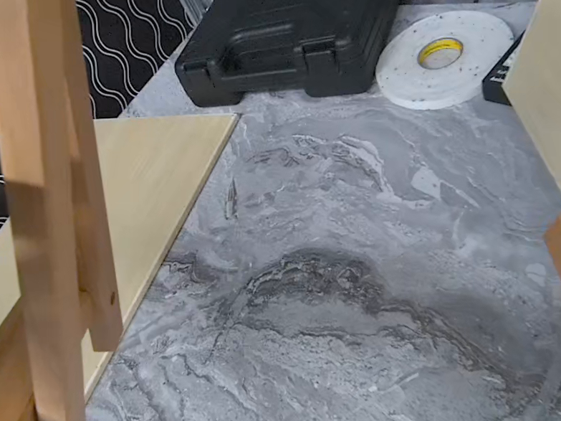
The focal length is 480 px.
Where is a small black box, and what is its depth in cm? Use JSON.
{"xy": [294, 25], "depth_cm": 50.6}
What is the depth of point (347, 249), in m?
0.39
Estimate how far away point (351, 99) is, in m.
0.50
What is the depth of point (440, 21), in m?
0.49
